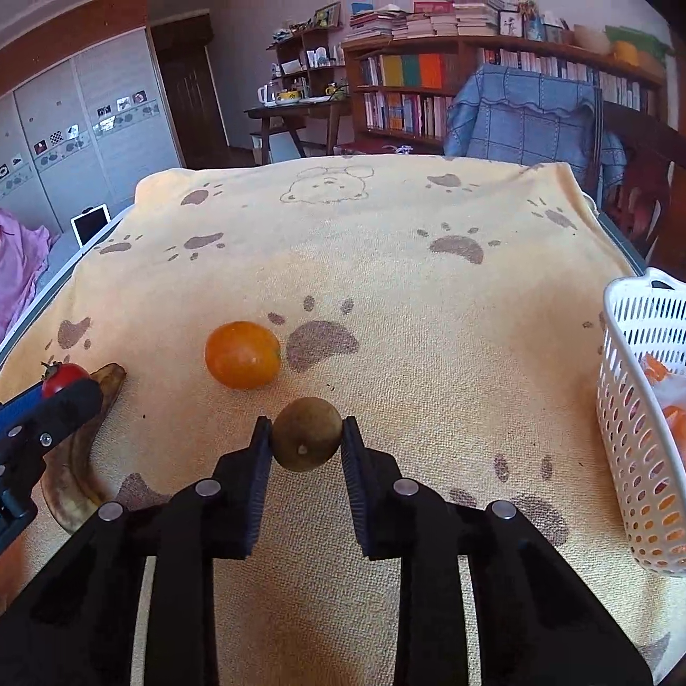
the orange measured width - 41 millimetres.
more remote of the tomato and the banana - The banana.
deeper of the small round brown fruit and the orange - The orange.
object width the small round brown fruit - 24 millimetres.
